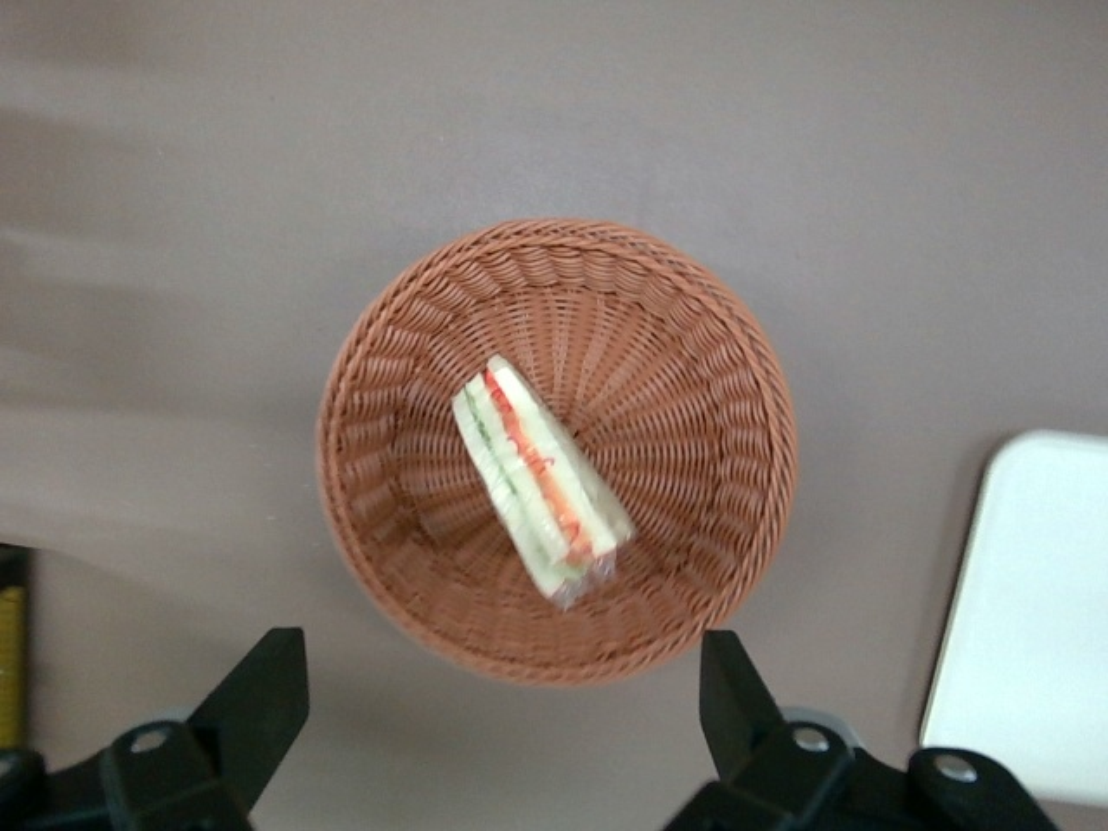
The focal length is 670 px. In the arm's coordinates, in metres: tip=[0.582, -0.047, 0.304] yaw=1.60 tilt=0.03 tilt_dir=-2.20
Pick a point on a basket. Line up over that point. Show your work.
Basket: at (641, 350)
Going straight down, the gripper lands at: (544, 461)
Error right in the picture ≈ 0.062 m
Error up in the picture ≈ 0.058 m
Picture right, in the arm's axes = (cos(yaw), sin(yaw)) = (cos(1.60), sin(1.60)) = (-0.029, 1.000)
Picture up, in the arm's axes = (-sin(yaw), cos(yaw)) = (-1.000, -0.029)
Move = error right * picture right + error up * picture up = 0.062 * (-0.029, 1.000) + 0.058 * (-1.000, -0.029) = (-0.060, 0.060) m
Goal = tip + move = (0.582, -0.047) + (-0.060, 0.060) = (0.522, 0.013) m
Distance to move = sqrt((-0.060)^2 + 0.060^2) = 0.085 m
Lined up before moving (within 0.02 m)? 0.085 >= 0.02, so no
